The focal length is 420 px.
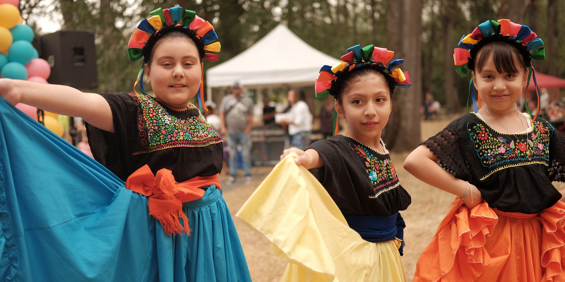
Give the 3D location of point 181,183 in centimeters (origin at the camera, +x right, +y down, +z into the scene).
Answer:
(-43, 18, 179)

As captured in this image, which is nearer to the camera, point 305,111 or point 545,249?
point 545,249

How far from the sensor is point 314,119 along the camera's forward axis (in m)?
28.8

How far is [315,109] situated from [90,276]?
34.8 m

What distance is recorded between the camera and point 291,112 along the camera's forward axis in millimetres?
8086

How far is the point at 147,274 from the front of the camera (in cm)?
173

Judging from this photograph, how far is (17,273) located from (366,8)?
24.3 meters

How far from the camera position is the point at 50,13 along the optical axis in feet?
47.0

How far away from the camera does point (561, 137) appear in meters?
2.02

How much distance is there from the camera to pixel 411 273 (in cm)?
333

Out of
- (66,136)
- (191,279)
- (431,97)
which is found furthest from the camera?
(431,97)

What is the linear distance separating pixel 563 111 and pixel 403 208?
7.97 metres

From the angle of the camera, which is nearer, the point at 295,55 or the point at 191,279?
the point at 191,279

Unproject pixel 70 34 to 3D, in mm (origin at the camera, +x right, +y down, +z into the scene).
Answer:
(-2399, -1211, 4758)

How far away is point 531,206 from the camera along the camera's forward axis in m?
1.83

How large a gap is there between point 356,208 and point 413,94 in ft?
29.6

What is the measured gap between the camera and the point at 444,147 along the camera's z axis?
1920 millimetres

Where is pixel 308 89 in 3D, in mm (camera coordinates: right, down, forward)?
(1338, -2620, 21266)

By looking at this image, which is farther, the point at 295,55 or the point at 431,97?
the point at 431,97

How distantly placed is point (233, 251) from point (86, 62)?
386 centimetres

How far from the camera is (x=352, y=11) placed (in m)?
21.3

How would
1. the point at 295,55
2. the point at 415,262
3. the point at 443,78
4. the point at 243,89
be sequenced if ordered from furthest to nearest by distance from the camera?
the point at 443,78 → the point at 243,89 → the point at 295,55 → the point at 415,262

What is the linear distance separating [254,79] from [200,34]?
7283mm
